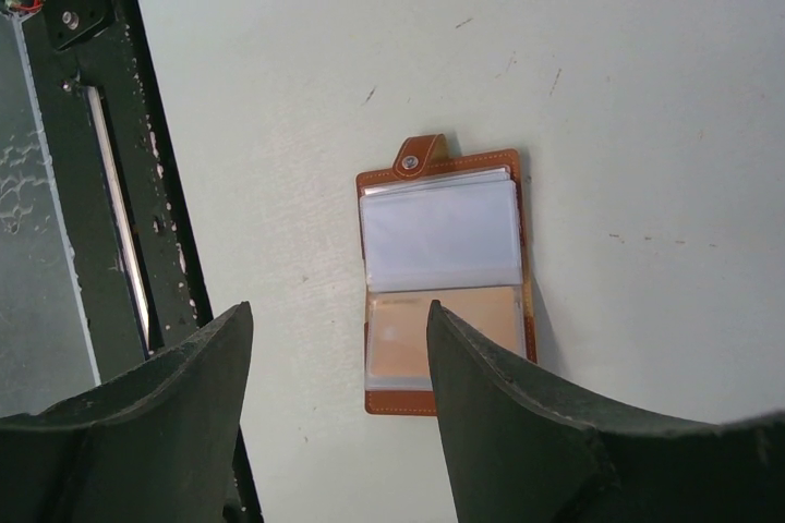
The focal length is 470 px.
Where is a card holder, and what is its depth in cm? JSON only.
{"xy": [439, 202], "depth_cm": 29.0}
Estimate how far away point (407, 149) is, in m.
0.28
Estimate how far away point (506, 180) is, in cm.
27.2
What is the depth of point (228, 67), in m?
0.35
